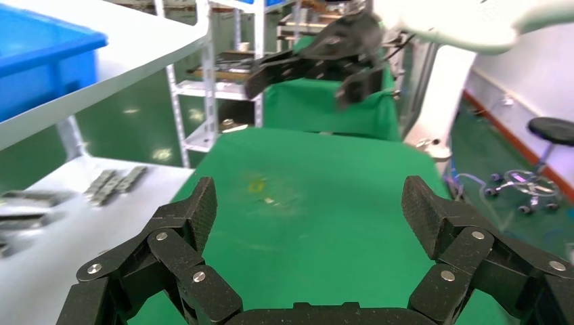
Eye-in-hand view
distance from camera to the spot at pixel (x=166, y=148):
2.302 m.
the spot at pixel (x=7, y=213) depth (from camera):
0.678 m.
farther object (the spot at pixel (x=42, y=122) | the spot at pixel (x=552, y=57)):
The spot at pixel (x=552, y=57).
camera range to the spot at pixel (x=131, y=227):
0.673 m.
estimated depth of the spot at pixel (x=492, y=145):
2.710 m.
camera depth of the spot at pixel (x=512, y=284):
0.096 m.
